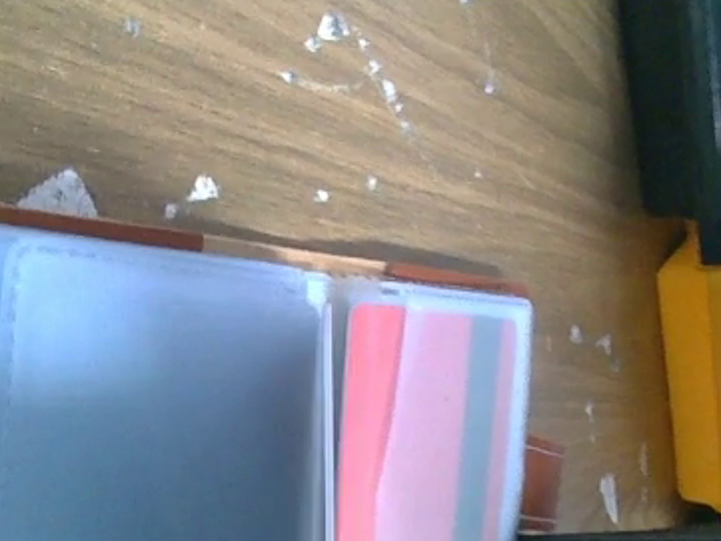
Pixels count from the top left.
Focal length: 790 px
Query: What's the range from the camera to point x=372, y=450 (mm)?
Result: 132 mm
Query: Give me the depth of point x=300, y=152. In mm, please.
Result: 137 mm
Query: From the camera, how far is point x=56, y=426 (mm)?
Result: 86 mm
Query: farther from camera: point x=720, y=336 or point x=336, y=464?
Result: point x=720, y=336
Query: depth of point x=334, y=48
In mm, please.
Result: 145 mm
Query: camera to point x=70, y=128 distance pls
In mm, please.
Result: 102 mm
